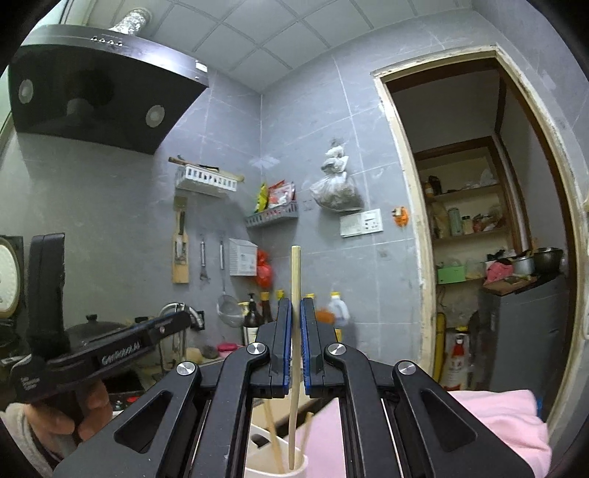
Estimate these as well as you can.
### What's the front-to-back distance from pixel (151, 107) to pixel (285, 291), relative to the camera? Roughly is fine.
~56 centimeters

### What depth does the camera see pixel (289, 269) at? Roughly is fine.
~105 centimeters

### please estimate depth for pixel (332, 181)
Roughly is fine.
~84 centimeters

### Tell me how far into the scene pixel (369, 78) sits, measured from the camera. Roughly is fine.
~83 centimeters

### What's the depth to pixel (225, 104)? Roughly is fine.
~108 centimeters

### what depth is pixel (176, 200) at
Roughly is fine.
~83 centimeters

